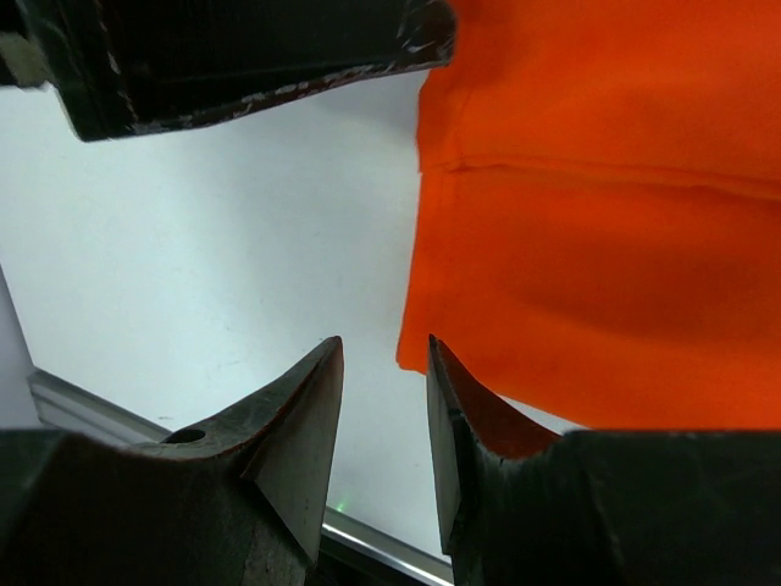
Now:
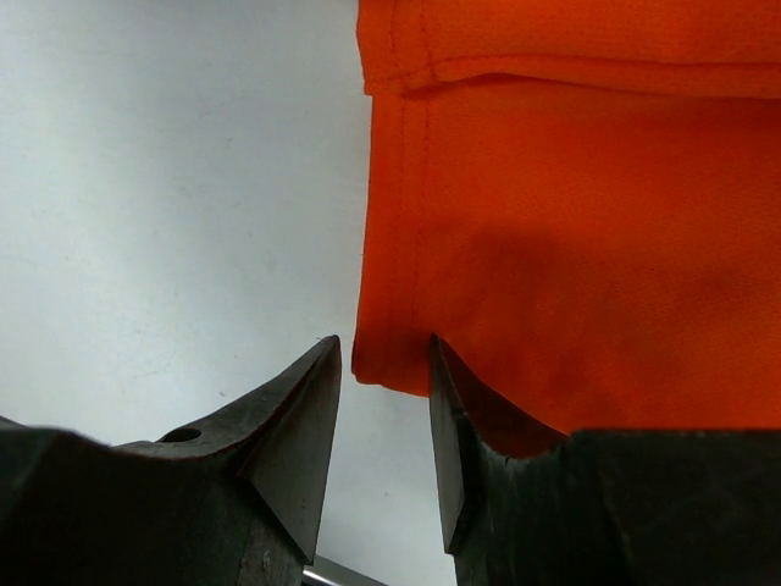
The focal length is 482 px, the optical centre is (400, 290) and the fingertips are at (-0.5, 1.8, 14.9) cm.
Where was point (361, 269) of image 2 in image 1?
[407, 288]
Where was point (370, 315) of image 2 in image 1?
[412, 321]
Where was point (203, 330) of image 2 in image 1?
[279, 329]
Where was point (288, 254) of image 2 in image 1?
[352, 273]
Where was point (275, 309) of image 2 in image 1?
[338, 313]
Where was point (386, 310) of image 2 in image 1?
[424, 318]
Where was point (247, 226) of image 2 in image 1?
[322, 252]
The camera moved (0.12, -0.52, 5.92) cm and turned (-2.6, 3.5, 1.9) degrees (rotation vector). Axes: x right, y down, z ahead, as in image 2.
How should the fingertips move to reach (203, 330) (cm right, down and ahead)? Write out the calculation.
Same point in image 1: (279, 329)
Lens distortion: small
Corrected for the turn = (279, 329) rotated by (2.6, -3.5, -1.9) degrees = (249, 312)
Shift in x = 249 − 203 = 46 px
Pixels from centre = 249 − 400 = -151 px
Depth = (focal length × move right − pixels from centre × move ahead) ÷ shift = (482 × 0.12 − (-151) × 5.92) ÷ 46 = (57.84 − (-893.92)) ÷ 46 = 951.76 ÷ 46 = 20.7 cm
Right of the camera = (x − centre x) × depth ÷ focal length = (203 − 400) × 20.7 ÷ 482 = -8.5 cm
Down from the camera = (y − centre y) × depth ÷ focal length = (330 − 290) × 20.7 ÷ 482 = 1.7 cm
From the fingertips = (right, down, depth) − fingertips = (-8.5, 1.7, 20.7) − (-0.5, 1.8, 14.9) = (-8.0, -0.1, 5.8) cm
Would the fingertips close on that exact spot? no
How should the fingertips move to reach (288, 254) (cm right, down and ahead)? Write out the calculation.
Same point in image 1: (352, 273)
Lens distortion: small
Corrected for the turn = (352, 273) rotated by (2.6, -3.5, -1.9) degrees = (321, 253)
Shift in x = 321 − 288 = 33 px
Pixels from centre = 321 − 400 = -79 px
Depth = (focal length × move right − pixels from centre × move ahead) ÷ shift = (482 × 0.12 − (-79) × 5.92) ÷ 33 = (57.84 − (-467.68)) ÷ 33 = 525.52 ÷ 33 = 15.9 cm
Right of the camera = (x − centre x) × depth ÷ focal length = (288 − 400) × 15.9 ÷ 482 = -3.7 cm
Down from the camera = (y − centre y) × depth ÷ focal length = (254 − 290) × 15.9 ÷ 482 = -1.2 cm
From the fingertips = (right, down, depth) − fingertips = (-3.7, -1.2, 15.9) − (-0.5, 1.8, 14.9) = (-3.2, -3.0, 1.0) cm
Would the fingertips close on that exact spot? no
